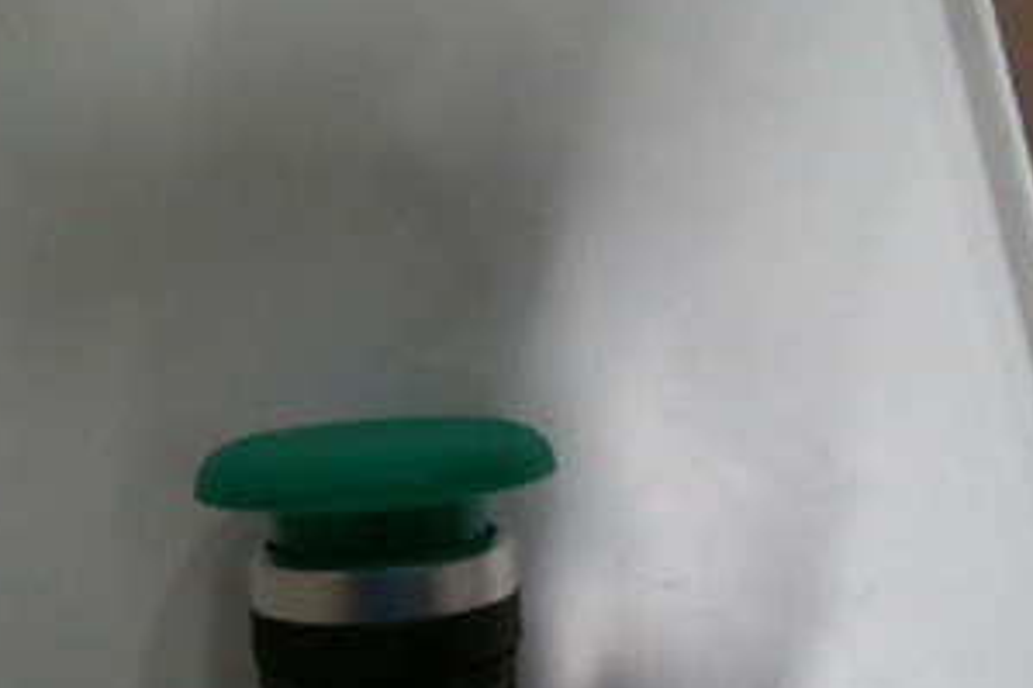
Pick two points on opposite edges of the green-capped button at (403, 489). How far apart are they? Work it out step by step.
Actual size ≈ 3.5 cm
Edges: (217, 507), (540, 477)
Size in pixels = √((540 - 217)² + (507 - 477)²) = 324 px
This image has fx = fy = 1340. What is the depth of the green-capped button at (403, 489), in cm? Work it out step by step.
Distance from the camera = focal length × actual size / size in pixels = 1340 × 3.5 / 324 = 14.5 cm
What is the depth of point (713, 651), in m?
0.17
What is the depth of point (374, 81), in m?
0.17
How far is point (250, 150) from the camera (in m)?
0.17
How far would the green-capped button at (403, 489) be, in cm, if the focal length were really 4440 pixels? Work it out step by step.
Distance from the camera = focal length × actual size / size in pixels = 4440 × 3.5 / 324 = 48.0 cm
